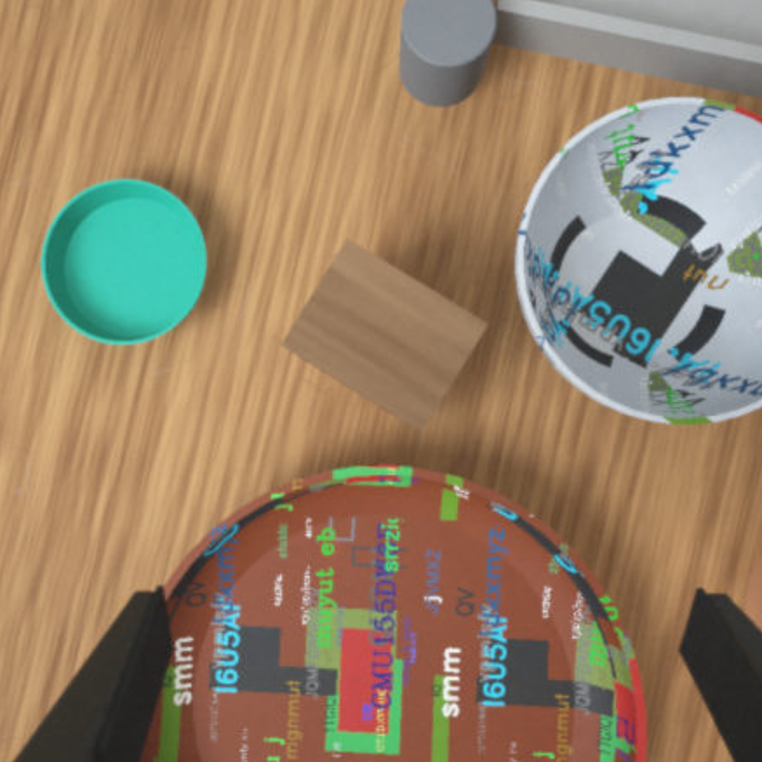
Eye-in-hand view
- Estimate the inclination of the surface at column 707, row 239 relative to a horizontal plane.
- 49 degrees
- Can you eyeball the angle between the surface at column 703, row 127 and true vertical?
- 15 degrees
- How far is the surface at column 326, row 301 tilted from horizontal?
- 0 degrees
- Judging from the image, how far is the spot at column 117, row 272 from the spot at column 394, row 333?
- 99 millimeters
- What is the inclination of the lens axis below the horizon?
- 87 degrees
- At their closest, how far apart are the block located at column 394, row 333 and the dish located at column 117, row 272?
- 35 millimeters
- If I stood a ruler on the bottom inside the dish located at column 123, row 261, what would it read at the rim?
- 8 millimeters
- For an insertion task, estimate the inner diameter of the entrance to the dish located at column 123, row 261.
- 48 millimeters
